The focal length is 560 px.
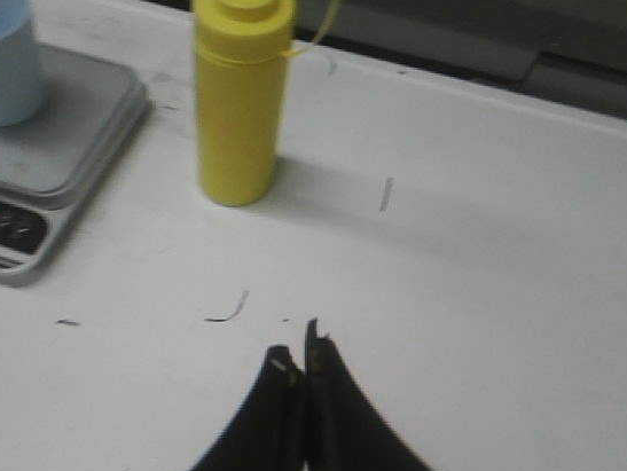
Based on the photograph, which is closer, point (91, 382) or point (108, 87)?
point (91, 382)

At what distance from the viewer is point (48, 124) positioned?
42.4cm

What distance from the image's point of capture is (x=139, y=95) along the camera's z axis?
0.468 m

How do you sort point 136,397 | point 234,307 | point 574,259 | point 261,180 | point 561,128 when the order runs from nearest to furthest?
point 136,397
point 234,307
point 261,180
point 574,259
point 561,128

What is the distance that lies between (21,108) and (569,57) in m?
0.471

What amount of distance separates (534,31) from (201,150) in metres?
0.317

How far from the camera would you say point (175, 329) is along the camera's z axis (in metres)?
0.387

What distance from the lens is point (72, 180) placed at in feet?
1.314

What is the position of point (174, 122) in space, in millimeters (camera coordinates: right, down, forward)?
(-122, -100, 493)

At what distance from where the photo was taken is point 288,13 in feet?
1.090

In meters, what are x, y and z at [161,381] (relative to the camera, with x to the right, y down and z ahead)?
(-0.099, 0.095, 0.366)

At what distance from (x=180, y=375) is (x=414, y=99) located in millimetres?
341

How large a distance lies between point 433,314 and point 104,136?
282mm

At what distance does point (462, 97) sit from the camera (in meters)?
0.558

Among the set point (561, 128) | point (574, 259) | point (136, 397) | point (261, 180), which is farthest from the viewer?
point (561, 128)

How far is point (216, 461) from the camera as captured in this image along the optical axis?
0.239 feet

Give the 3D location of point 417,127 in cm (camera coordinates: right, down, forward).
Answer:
(9.7, -10.0, 52.9)

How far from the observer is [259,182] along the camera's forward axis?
1.442 feet

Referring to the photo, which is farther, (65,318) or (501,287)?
(501,287)

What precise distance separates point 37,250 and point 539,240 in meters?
0.385

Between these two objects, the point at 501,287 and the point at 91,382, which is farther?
the point at 501,287

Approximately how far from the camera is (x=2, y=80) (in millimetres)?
380

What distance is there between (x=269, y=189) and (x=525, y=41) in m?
0.273
